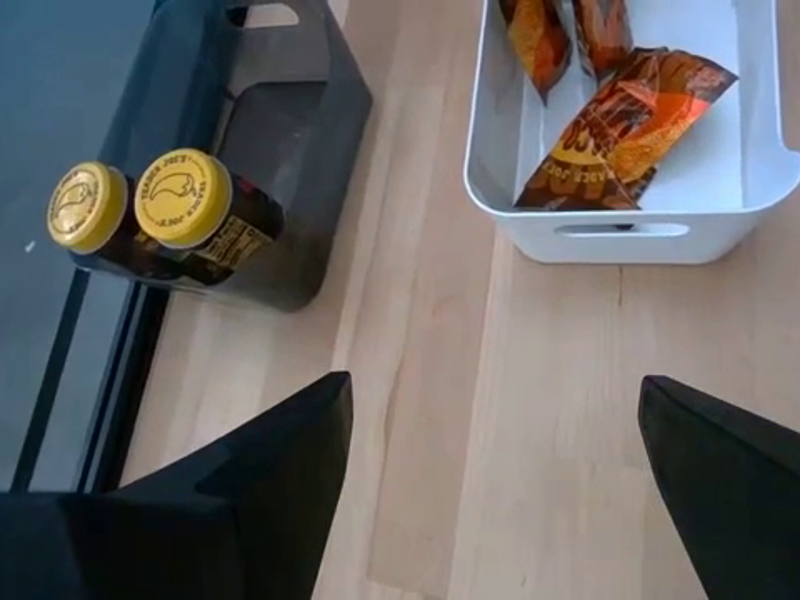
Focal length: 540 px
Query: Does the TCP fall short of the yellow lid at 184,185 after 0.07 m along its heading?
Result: yes
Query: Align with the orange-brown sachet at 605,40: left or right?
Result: The answer is right.
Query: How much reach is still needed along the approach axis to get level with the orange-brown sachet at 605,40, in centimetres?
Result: Something like 23 cm.
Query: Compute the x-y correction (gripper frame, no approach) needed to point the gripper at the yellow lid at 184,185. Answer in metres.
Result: It's 0.13 m to the left and 0.02 m up in the gripper's frame.
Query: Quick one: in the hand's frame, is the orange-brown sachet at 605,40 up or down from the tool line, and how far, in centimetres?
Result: Go 9 cm up.
